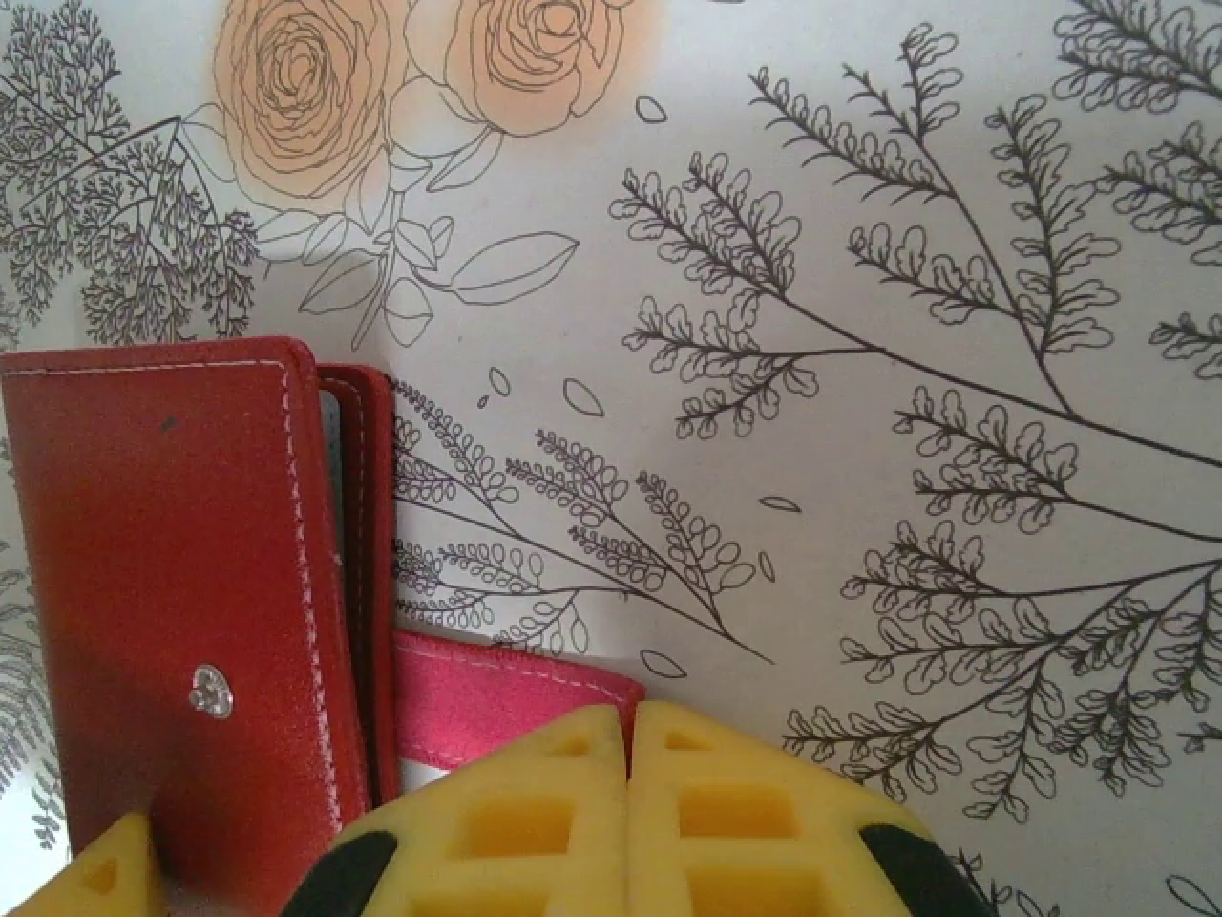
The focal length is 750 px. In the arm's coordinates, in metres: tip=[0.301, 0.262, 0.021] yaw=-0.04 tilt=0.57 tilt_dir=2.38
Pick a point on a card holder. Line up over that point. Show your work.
Card holder: at (170, 572)
Where the gripper would land: (651, 717)
Offset right in the image ≈ -0.074 m
Offset up in the image ≈ 0.017 m
Image right, in the arm's axes = (cos(yaw), sin(yaw)) = (cos(-0.04), sin(-0.04)) = (0.999, -0.040)
Image up, in the arm's axes = (-sin(yaw), cos(yaw)) = (0.040, 0.999)
Move = offset right × image right + offset up × image up = -0.074 × (0.999, -0.040) + 0.017 × (0.040, 0.999) = (-0.073, 0.020) m
Target = tip + move = (0.301, 0.262) + (-0.073, 0.020) = (0.228, 0.282) m
Distance to move = √((-0.073)² + 0.020²) = 0.076 m
Lined up already (within 0.02 m)? 0.076 ≥ 0.02, so no
